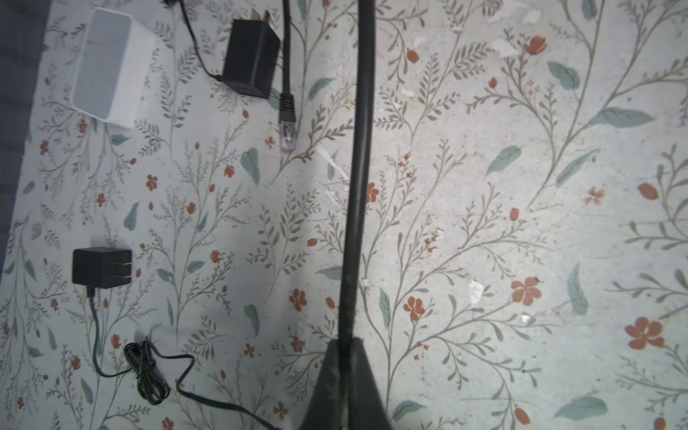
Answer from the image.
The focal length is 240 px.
the black adapter @ x=249, y=63–the point at x=239, y=102 distance - 43 mm
distance from camera to the point at x=117, y=297 - 271 mm
the black adapter @ x=249, y=63/the point at x=607, y=125 farther from lens - the black adapter @ x=249, y=63
estimated depth of the point at x=58, y=95 - 305 mm
straight-line distance the point at x=117, y=297 to the point at x=94, y=47 - 253 mm
